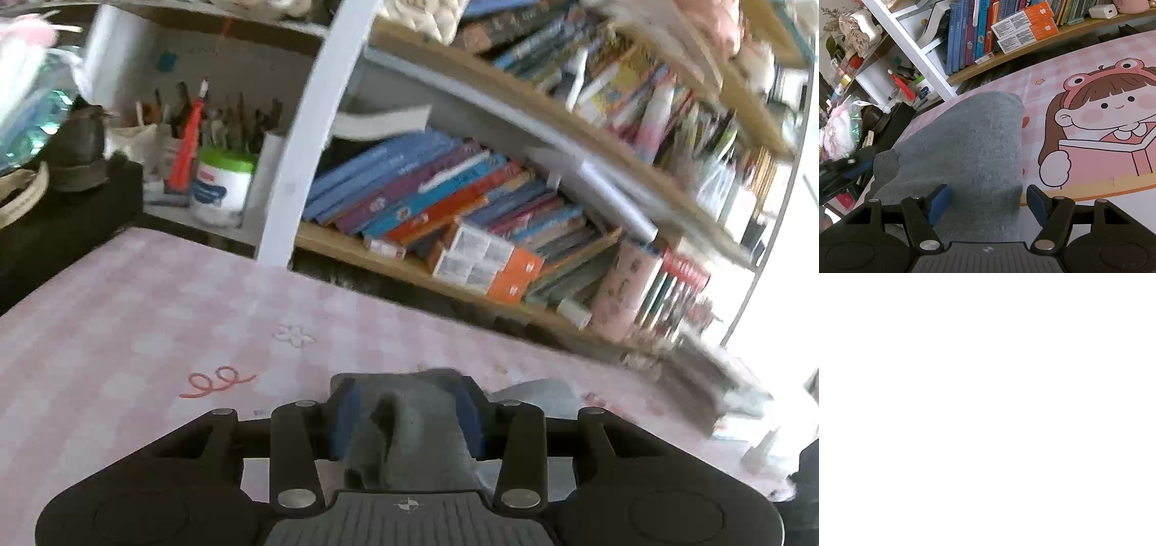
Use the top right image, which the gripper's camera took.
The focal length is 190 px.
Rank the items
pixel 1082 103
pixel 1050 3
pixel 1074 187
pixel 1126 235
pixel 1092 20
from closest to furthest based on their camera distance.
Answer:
1. pixel 1126 235
2. pixel 1074 187
3. pixel 1082 103
4. pixel 1092 20
5. pixel 1050 3

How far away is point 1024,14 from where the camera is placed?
369 mm

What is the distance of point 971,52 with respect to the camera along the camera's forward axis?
532mm

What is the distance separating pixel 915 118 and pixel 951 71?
0.209m

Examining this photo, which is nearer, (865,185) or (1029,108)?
(1029,108)

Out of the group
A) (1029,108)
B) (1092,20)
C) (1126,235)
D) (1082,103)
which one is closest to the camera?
(1126,235)

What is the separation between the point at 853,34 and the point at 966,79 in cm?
42.8

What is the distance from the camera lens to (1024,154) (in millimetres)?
230

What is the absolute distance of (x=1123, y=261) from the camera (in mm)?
39

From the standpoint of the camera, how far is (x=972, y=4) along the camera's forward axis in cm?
43.1

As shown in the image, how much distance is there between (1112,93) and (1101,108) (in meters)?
0.033

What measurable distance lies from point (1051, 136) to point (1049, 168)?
48 mm

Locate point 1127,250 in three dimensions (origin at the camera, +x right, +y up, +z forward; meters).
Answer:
(0.046, -0.037, 0.043)

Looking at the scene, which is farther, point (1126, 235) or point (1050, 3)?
point (1050, 3)

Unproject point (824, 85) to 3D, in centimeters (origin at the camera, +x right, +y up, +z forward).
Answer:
(-140.5, 45.7, 120.7)

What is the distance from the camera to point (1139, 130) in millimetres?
154

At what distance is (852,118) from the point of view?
0.548m

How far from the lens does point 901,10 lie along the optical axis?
44.6 cm

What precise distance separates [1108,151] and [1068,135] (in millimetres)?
55

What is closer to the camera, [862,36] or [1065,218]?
[1065,218]

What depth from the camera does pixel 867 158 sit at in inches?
8.14

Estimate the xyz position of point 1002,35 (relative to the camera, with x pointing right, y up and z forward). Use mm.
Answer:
(36, 242, 419)

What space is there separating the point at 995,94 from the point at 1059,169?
10.4 cm
